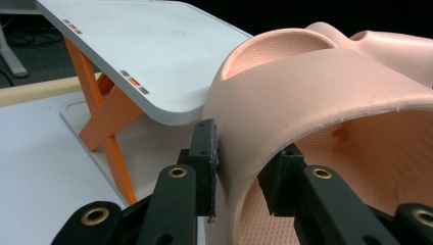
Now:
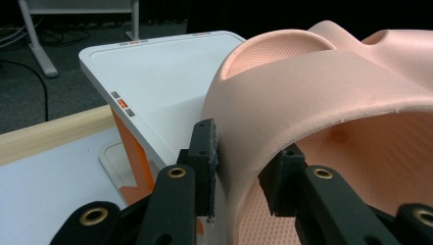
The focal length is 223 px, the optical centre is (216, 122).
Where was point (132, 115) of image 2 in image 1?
[80, 33]
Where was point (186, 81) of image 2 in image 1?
[136, 24]
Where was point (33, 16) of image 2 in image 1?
[1, 16]
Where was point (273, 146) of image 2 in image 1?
moved
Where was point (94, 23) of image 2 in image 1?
hidden
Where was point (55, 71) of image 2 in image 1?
[25, 71]
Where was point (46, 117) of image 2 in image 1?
hidden
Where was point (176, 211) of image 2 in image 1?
on the gripper
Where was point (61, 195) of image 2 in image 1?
[20, 140]
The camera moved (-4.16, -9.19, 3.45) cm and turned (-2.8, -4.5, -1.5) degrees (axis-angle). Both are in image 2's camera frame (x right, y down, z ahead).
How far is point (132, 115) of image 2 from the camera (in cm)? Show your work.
Same point in image 1: (80, 33)
Lens distortion: small
Corrected for the turn = (80, 33) rotated by (2.8, 4.5, 1.5) degrees = (103, 21)
Parallax in y = 21 - 115 = -94 px
Pixels from centre = 21 - 122 = -101 px
Depth = (focal length * move down - pixels from centre * move ahead) / parallax = (223 * (-9.19) - (-101) * 3.45) / (-94) = (-2049.37 - (-348.45)) / (-94) = -1700.92 / (-94) = 18.1 cm
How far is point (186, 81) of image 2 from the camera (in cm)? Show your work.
Same point in image 1: (136, 24)
Lens distortion: small
Corrected for the turn = (136, 24) rotated by (2.8, 4.5, 1.5) degrees = (156, 11)
Parallax in y = 11 - 81 = -70 px
Pixels from centre = 11 - 122 = -111 px
Depth = (focal length * move down - pixels from centre * move ahead) / parallax = (223 * (-9.19) - (-111) * 3.45) / (-70) = (-2049.37 - (-382.95)) / (-70) = -1666.42 / (-70) = 23.8 cm
